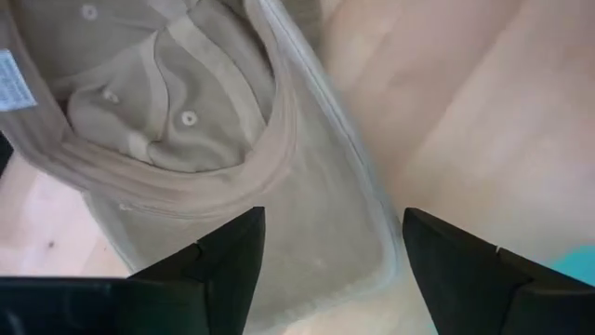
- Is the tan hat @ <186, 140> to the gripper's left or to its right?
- Left
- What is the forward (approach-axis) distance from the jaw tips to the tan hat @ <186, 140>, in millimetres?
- 77 millimetres
